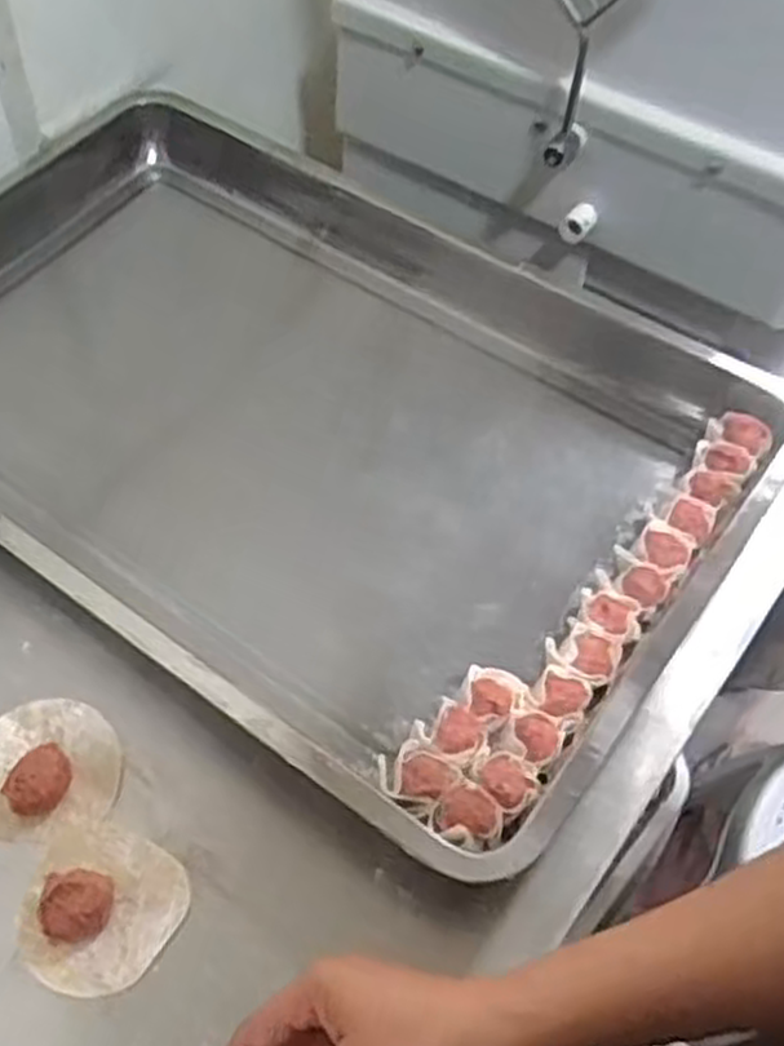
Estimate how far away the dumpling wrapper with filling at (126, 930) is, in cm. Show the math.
Edge pixels: (105, 821), (105, 997)
Real size ≈ 8.8 cm
Apparent size = 997 − 821 = 176 px
Focal length ≈ 980 px
Depth = focal length × real size / apparent size = 980 × 8.8 / 176 = 49.0 cm
